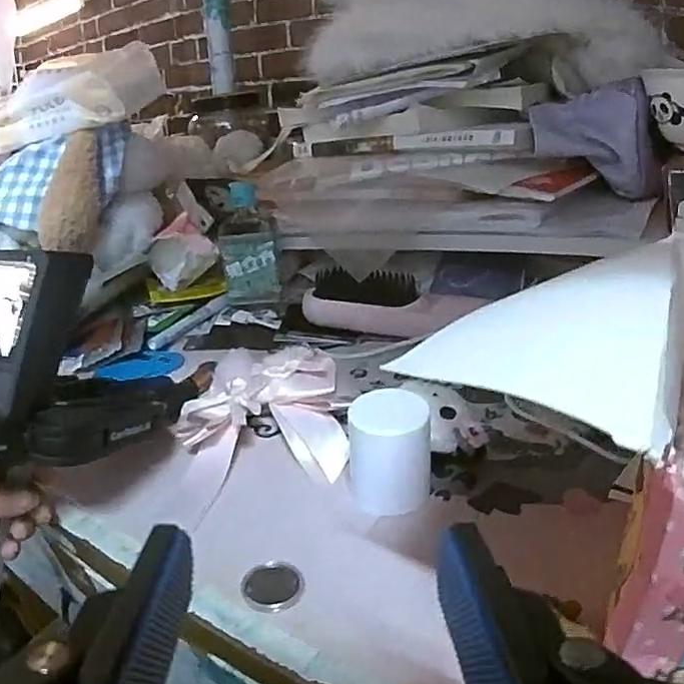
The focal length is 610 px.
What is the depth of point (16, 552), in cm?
29.8
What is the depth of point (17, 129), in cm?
45.3
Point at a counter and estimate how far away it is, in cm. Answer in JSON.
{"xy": [317, 531], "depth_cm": 29.7}
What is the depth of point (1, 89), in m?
1.325
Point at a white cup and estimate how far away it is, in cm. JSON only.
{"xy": [389, 451], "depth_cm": 27.9}
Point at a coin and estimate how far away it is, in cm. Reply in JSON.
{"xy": [271, 585], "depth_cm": 26.6}
